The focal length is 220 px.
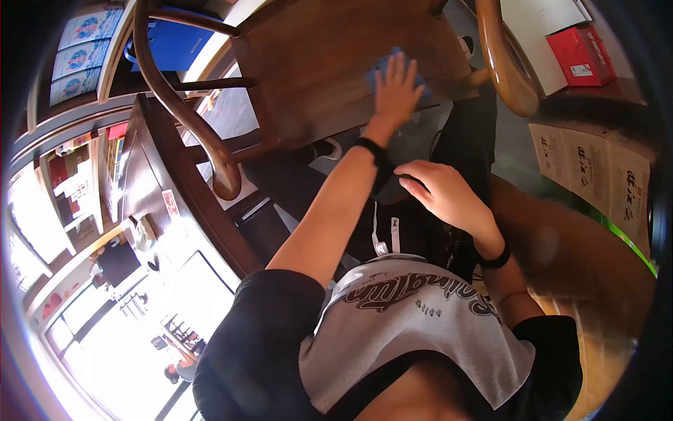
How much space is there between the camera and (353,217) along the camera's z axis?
293 mm

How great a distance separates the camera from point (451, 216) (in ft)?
0.827

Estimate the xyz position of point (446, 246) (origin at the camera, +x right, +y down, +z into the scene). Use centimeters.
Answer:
(19.3, 6.2, 33.7)

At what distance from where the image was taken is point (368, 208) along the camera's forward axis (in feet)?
1.482

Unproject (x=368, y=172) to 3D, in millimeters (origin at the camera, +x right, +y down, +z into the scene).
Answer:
(50, -57, 319)

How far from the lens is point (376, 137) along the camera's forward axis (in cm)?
34.1

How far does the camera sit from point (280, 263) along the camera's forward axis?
213 millimetres

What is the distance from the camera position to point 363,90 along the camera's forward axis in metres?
0.443

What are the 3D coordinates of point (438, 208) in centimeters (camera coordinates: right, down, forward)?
(13.5, -0.3, 26.1)

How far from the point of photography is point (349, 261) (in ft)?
1.234

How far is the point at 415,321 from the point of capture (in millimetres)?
165

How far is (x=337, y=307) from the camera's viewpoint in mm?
201
